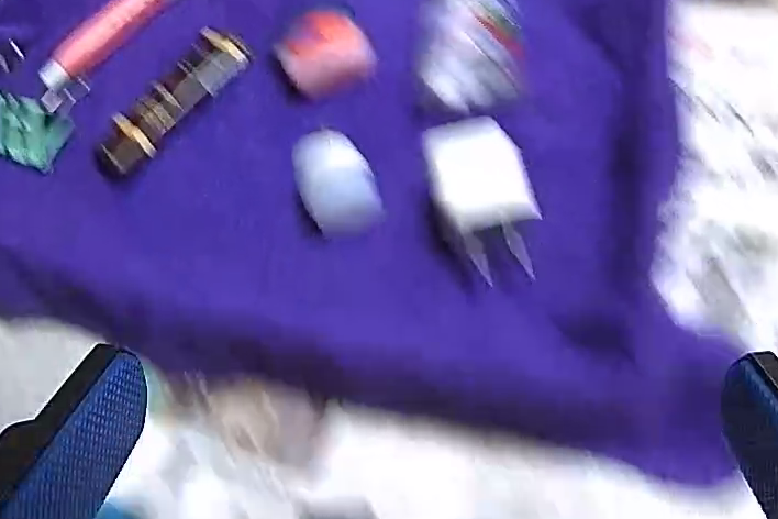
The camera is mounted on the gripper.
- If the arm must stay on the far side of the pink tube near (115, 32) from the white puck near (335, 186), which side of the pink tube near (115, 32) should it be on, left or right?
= left
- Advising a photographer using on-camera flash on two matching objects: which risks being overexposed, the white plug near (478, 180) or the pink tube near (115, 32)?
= the white plug
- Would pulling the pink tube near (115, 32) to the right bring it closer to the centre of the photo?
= yes
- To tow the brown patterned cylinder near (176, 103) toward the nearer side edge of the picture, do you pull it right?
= no
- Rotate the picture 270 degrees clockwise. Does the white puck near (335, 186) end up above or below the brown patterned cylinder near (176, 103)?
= above
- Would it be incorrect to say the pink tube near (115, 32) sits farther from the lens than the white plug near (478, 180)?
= no
